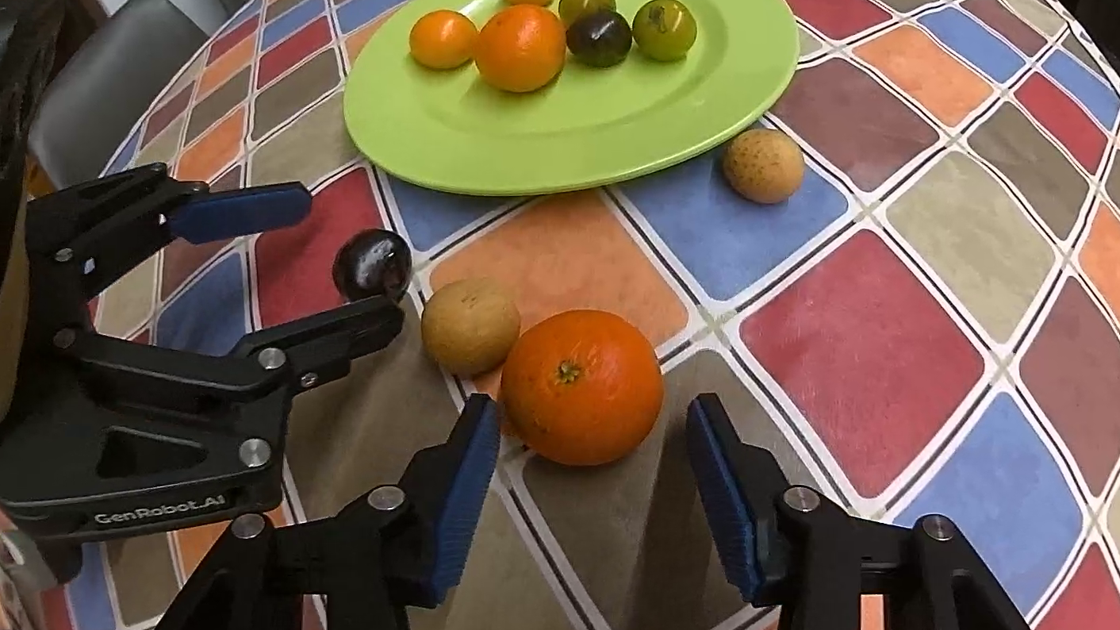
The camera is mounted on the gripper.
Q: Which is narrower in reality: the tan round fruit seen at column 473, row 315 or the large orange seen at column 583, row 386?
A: The tan round fruit
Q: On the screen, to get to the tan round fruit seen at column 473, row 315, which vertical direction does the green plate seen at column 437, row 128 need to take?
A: Down
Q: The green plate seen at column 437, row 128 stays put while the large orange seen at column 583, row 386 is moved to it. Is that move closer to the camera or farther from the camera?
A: Farther
